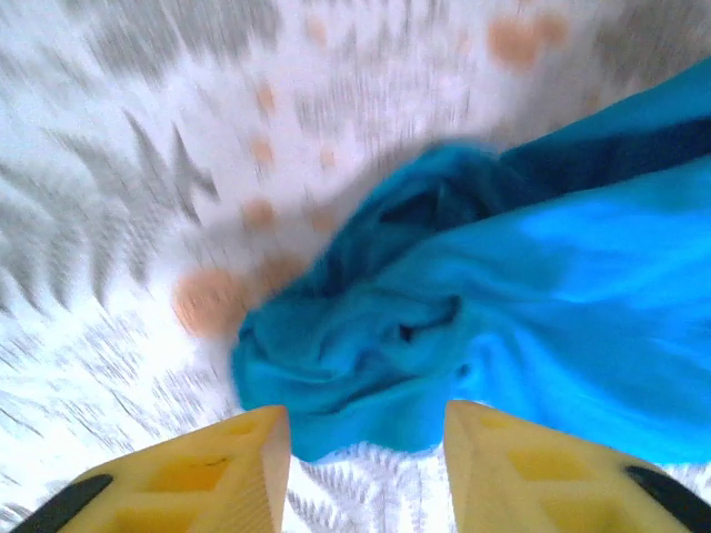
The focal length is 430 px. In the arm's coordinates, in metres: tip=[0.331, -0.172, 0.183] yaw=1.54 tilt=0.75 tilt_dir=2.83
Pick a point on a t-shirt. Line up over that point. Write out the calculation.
T-shirt: at (478, 289)
Spot straight below the gripper: (301, 401)
Offset right in the image: about 0.080 m
Offset up in the image: about 0.053 m
Image right, in the arm's axes = (cos(yaw), sin(yaw)) = (cos(1.54), sin(1.54)) = (0.031, 1.000)
Image up, in the arm's axes = (-sin(yaw), cos(yaw)) = (-1.000, 0.031)
Move = offset right * image right + offset up * image up = 0.080 * (0.031, 1.000) + 0.053 * (-1.000, 0.031) = (-0.051, 0.082) m
Goal = tip + move = (0.331, -0.172) + (-0.051, 0.082) = (0.280, -0.090) m
Length of the move = sqrt((-0.051)^2 + 0.082^2) = 0.097 m
Lined up before the move (within 0.02 m)? 0.097 >= 0.02, so no
